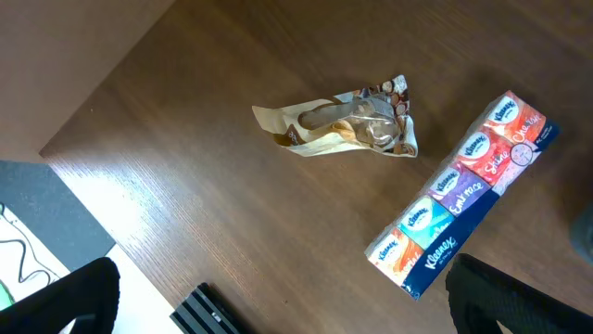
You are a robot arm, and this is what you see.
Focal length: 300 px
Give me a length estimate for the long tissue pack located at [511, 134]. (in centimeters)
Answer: close to 26.1 centimeters
